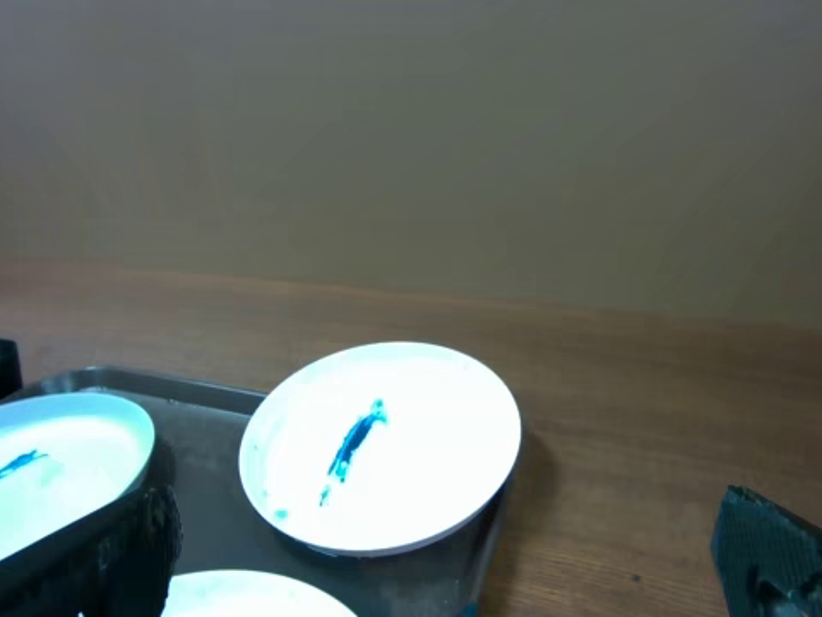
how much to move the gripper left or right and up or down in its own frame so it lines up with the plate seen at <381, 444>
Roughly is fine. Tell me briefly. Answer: You'd move 5 centimeters left and 17 centimeters down.
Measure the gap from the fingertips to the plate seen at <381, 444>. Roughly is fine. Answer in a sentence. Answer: The gap between the jaw tips and the plate seen at <381, 444> is about 29 centimeters.
